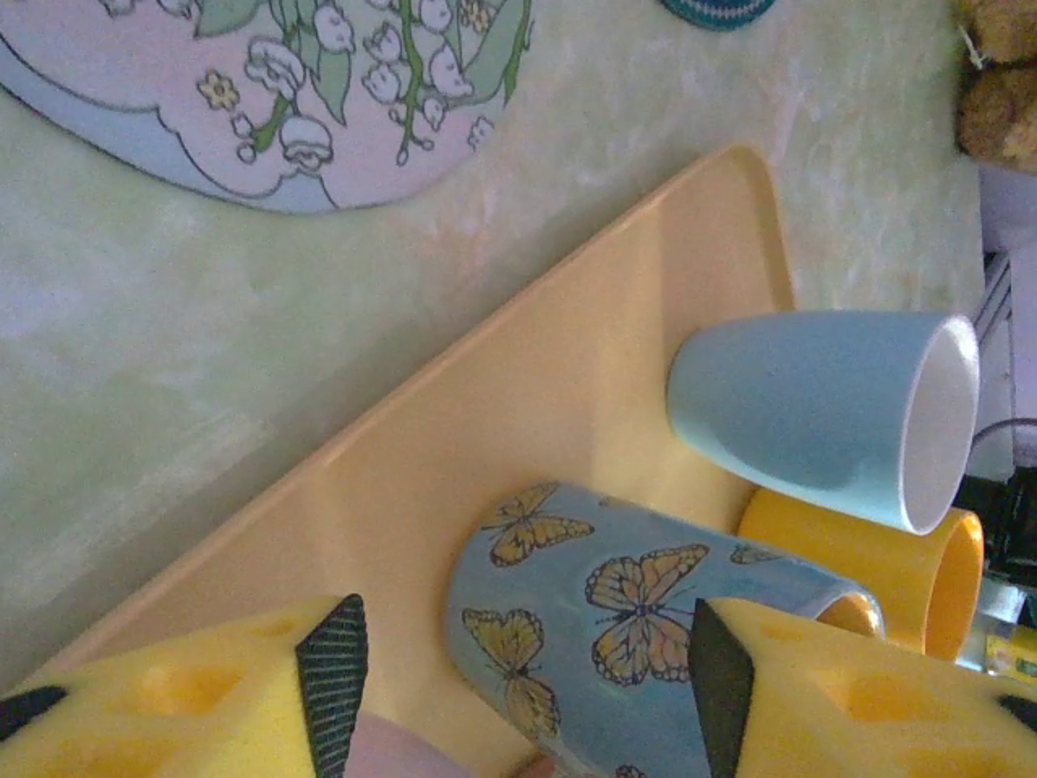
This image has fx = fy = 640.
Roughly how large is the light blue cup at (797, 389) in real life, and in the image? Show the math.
Actual span ~ 12.2 cm
Endpoints: (677, 359), (971, 433)
Span in pixels = sqrt((971 - 677)**2 + (433 - 359)**2) = 303 px
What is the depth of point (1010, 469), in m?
0.765
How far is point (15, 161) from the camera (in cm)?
13.5
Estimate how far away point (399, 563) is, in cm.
20.9
